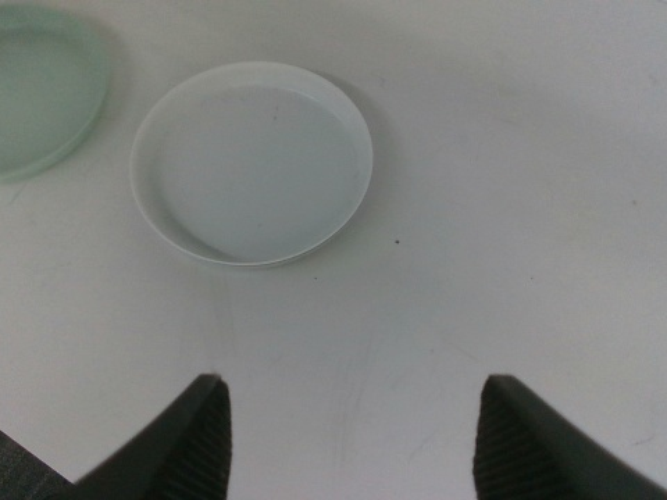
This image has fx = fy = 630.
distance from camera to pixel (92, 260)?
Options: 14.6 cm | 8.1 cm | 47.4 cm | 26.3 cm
47.4 cm

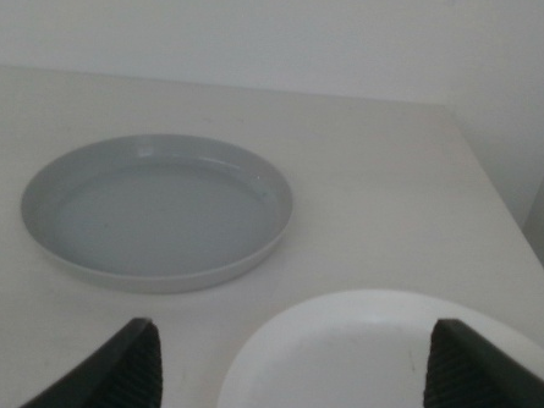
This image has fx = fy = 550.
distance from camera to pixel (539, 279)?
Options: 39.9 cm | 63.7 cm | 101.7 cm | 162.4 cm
39.9 cm

